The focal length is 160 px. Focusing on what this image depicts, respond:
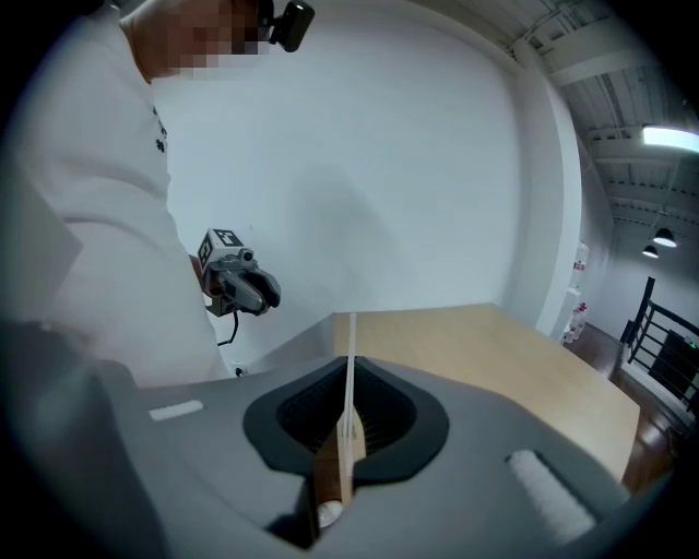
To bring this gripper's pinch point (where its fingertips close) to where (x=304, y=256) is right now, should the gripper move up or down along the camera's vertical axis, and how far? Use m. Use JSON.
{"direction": "up", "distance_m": 0.144}

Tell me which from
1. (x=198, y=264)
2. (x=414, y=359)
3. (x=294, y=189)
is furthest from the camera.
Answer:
(x=294, y=189)

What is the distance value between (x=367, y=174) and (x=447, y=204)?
39.6cm

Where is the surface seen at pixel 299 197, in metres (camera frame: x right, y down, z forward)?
(-0.204, -0.322, 0.602)

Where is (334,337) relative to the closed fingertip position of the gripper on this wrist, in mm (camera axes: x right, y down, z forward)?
(-56, 177, 502)

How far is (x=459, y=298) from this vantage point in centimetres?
81.9

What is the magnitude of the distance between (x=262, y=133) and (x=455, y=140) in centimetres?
89.5

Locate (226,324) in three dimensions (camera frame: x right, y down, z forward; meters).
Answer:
(-0.626, 0.236, 0.700)

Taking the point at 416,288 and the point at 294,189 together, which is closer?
the point at 294,189

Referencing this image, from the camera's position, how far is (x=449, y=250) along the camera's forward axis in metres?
0.73

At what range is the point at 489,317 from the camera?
0.73 meters

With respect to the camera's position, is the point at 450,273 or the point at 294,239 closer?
the point at 294,239

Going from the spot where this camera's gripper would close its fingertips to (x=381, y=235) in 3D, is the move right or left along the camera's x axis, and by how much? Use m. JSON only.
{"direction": "right", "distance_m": 0.136}

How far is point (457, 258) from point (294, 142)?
2.998ft

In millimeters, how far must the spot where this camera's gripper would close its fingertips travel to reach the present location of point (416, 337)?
596

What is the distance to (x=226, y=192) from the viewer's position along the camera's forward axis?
56.5cm

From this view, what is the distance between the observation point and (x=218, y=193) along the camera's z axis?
0.56 meters

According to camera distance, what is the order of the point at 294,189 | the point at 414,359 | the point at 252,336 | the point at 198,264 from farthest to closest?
the point at 252,336 > the point at 294,189 > the point at 414,359 > the point at 198,264

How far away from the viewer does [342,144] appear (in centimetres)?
56.2

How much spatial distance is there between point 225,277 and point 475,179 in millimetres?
1078

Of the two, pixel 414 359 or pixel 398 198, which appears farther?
pixel 398 198

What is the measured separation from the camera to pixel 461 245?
2.407 ft

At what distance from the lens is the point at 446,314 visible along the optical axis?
761 mm

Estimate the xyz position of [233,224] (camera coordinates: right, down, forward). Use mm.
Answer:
(-503, -229, 599)

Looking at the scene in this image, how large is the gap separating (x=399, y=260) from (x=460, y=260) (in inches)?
13.75

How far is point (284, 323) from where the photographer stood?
73.7cm

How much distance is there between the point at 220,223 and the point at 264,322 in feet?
1.64
